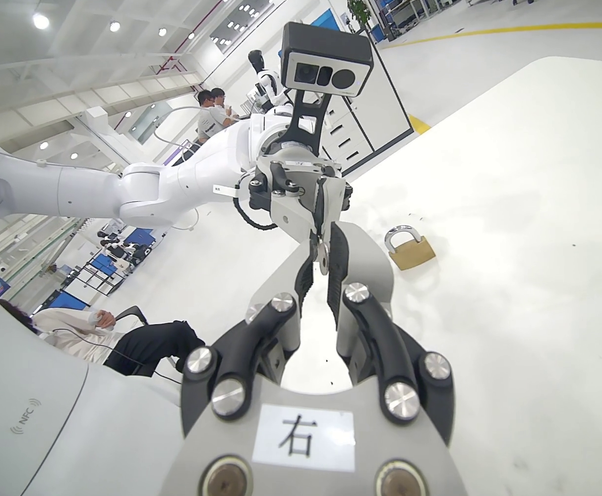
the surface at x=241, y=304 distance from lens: 2.01 meters
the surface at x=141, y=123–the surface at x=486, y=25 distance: 6.79 meters
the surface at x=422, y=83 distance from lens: 2.61 meters
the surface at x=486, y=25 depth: 2.49 meters
